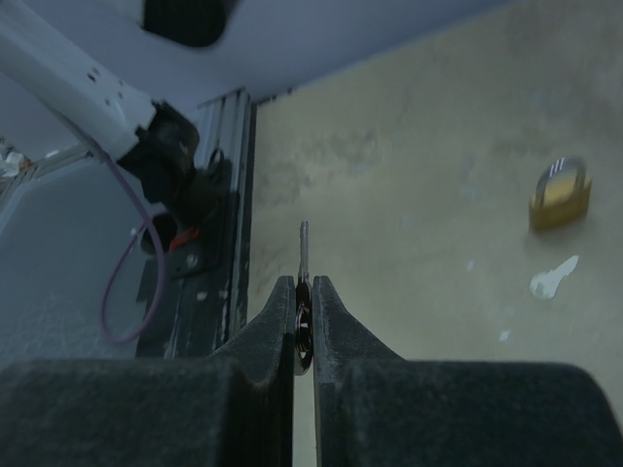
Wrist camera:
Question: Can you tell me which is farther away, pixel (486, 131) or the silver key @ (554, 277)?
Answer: Pixel (486, 131).

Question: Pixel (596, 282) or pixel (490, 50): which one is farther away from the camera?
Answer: Pixel (490, 50).

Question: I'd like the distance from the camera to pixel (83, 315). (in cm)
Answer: 53.7 cm.

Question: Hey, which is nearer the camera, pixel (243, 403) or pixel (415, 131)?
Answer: Pixel (243, 403).

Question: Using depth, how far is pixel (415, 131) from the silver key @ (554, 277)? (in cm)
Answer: 24.7 cm.

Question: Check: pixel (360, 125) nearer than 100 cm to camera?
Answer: Yes.

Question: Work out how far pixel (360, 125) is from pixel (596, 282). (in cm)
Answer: 33.9 cm.

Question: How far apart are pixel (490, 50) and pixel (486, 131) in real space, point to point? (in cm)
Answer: 16.2 cm.

